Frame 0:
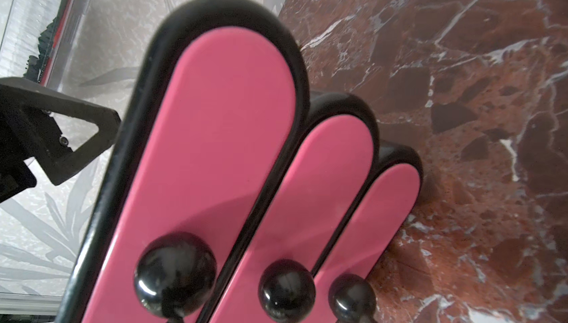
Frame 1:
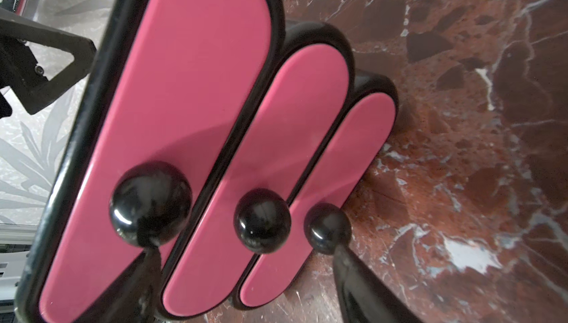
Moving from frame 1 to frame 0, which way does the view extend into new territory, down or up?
up
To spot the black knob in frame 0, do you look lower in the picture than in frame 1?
yes
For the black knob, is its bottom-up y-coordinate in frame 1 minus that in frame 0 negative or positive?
positive
